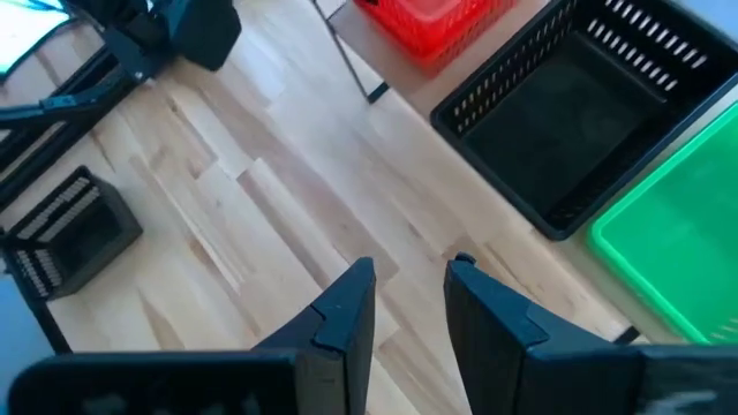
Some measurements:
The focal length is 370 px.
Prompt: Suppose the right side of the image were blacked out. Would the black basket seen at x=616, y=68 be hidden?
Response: yes

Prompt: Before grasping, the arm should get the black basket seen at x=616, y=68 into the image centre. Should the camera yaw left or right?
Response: right

